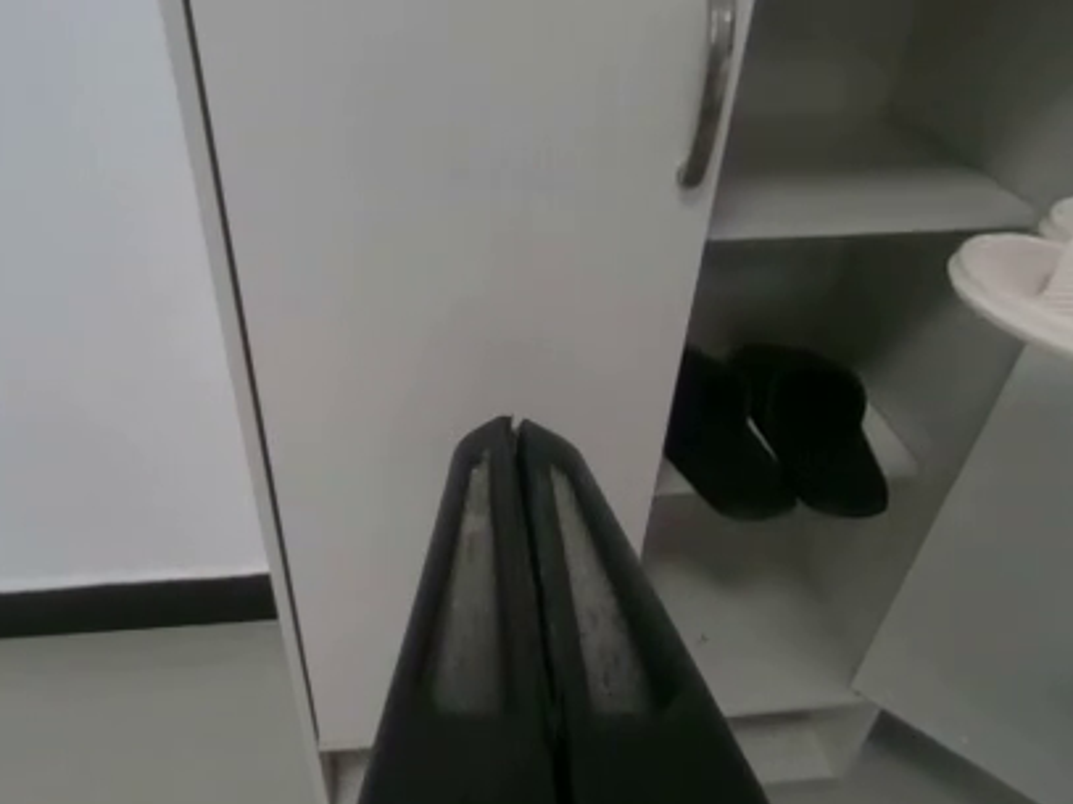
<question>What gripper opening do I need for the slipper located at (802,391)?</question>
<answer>Approximately 7.6 cm.</answer>
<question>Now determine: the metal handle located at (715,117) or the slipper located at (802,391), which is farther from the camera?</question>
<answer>The slipper.</answer>
